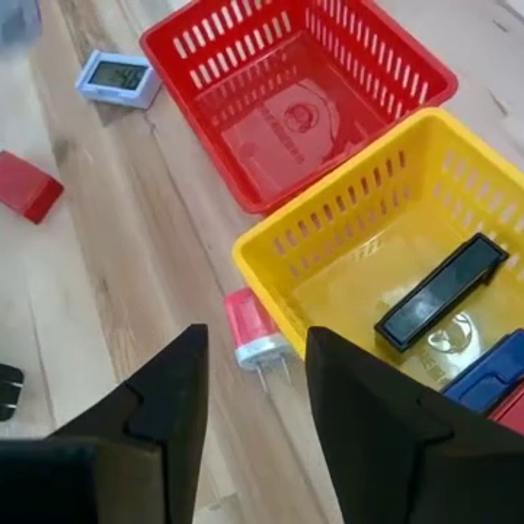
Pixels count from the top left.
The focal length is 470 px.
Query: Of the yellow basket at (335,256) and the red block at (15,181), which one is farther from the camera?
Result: the red block
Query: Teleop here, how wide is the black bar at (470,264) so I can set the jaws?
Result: about 1.6 cm
